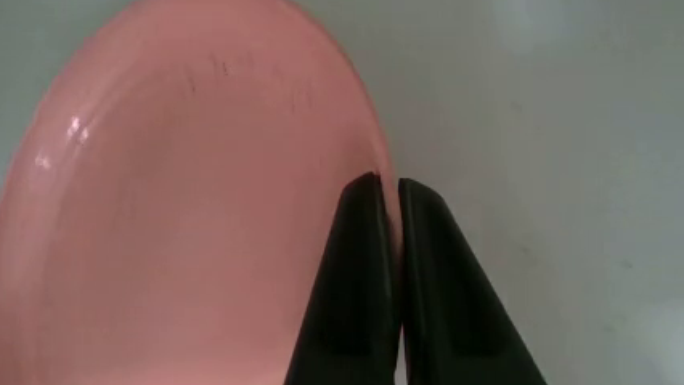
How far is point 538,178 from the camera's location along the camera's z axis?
178 millimetres

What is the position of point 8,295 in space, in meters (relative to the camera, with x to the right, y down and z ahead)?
(-0.125, 0.039, 0.197)

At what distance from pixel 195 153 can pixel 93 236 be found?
0.06 metres

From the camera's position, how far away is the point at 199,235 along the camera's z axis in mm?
176

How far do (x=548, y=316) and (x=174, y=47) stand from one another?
14.6cm

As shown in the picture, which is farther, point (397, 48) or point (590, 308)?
point (397, 48)

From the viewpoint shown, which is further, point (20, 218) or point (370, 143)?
point (20, 218)

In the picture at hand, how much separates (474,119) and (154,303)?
0.13 meters

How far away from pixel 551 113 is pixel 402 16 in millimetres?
66

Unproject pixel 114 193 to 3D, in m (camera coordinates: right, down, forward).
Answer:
(-0.084, 0.000, 0.195)

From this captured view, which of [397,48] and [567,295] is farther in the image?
[397,48]

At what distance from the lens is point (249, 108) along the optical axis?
16.6cm

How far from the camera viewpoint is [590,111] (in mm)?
186

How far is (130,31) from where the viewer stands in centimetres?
18.0

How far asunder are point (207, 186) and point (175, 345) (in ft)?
0.18

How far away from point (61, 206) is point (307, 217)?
0.11 meters

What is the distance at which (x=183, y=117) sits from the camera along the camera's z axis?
0.18m

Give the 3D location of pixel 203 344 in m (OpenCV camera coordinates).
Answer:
(-0.045, 0.049, 0.170)

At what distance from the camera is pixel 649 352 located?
13.4 cm

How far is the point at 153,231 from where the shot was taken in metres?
0.19

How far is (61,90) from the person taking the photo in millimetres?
196
